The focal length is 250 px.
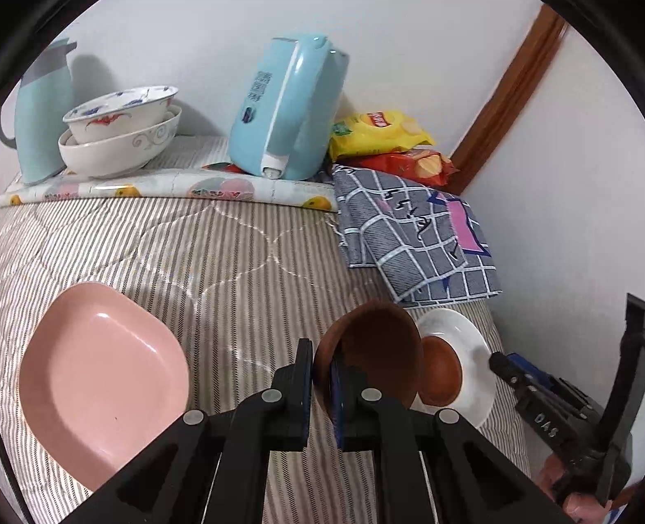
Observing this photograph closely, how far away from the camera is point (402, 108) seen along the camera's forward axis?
42.9 centimetres

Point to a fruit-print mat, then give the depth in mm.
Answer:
(167, 190), 251 mm

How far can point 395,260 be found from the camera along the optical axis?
25.1 cm

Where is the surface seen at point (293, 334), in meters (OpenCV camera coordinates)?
(-0.026, 0.065, 0.220)

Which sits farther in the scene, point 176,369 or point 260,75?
point 260,75

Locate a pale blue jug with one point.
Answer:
[40, 120]

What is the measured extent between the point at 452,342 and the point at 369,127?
1.132ft

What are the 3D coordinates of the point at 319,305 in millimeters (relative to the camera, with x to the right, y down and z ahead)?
(-3, 43, 249)

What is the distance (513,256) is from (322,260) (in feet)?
1.40

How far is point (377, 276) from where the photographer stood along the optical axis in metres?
0.30

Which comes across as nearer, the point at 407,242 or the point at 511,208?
the point at 407,242

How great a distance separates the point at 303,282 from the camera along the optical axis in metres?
0.26

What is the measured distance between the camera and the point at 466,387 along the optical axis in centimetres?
20.8

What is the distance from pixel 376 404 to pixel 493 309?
1.757 feet

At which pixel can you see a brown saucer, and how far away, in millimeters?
(375, 350), 135 millimeters

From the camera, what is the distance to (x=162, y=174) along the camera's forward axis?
9.98 inches

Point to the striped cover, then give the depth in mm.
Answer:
(200, 260), 232 mm

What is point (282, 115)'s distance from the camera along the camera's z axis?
0.711 ft

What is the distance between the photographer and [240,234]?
27.0 centimetres

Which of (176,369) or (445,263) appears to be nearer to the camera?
(176,369)

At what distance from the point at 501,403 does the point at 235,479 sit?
379 mm
